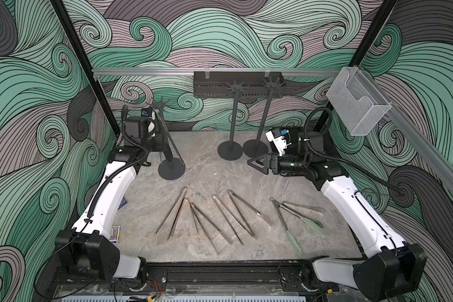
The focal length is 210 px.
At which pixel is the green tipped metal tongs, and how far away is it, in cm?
(313, 226), 86.4 cm
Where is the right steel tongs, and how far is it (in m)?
(216, 204), 0.942 m
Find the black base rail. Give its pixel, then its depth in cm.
(280, 277), 75.1 cm
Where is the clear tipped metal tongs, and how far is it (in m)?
(300, 206), 0.939 m
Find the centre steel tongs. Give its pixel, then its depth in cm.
(202, 220), 89.6 cm
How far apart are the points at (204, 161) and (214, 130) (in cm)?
25.0
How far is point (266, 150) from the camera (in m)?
1.15
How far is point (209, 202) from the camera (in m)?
0.95
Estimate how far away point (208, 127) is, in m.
1.26
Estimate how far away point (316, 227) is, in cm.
85.3
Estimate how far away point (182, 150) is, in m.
1.16
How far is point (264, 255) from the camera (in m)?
0.81
